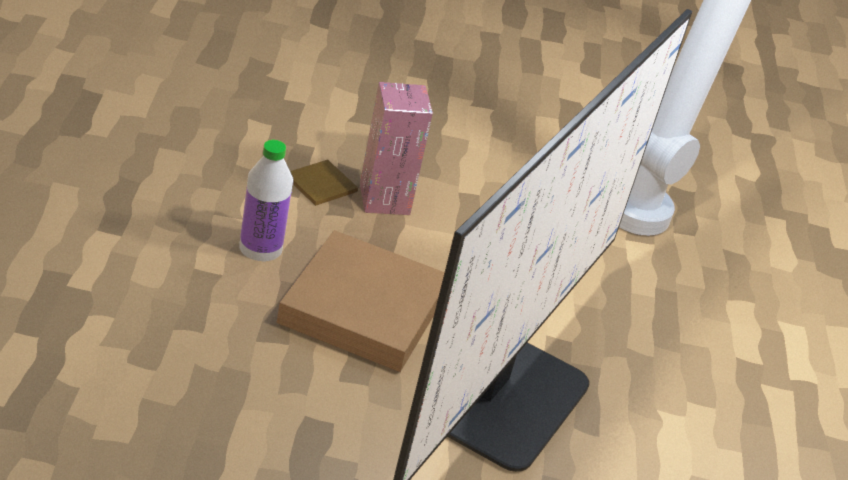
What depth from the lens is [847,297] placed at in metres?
2.123

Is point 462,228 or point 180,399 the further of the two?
point 180,399

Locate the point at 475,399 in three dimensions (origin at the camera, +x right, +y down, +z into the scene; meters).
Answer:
(0.062, 0.191, 1.667)

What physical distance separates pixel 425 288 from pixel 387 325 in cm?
9.9

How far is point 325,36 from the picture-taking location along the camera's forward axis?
8.014ft

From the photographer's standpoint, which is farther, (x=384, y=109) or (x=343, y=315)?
(x=384, y=109)

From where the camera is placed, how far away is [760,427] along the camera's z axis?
186.2cm

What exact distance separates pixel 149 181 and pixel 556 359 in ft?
2.132

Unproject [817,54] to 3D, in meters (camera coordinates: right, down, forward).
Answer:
(0.770, -0.363, 2.724)

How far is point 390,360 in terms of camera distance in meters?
1.813

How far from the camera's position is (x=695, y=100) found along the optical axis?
2.035m

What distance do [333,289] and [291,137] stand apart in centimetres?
40.3

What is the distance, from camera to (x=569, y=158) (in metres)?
1.539

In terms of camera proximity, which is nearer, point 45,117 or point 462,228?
point 462,228

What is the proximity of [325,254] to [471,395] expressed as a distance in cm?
37.7

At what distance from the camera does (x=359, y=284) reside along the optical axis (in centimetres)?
188.3

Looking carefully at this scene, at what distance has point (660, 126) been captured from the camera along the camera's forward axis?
6.772 feet
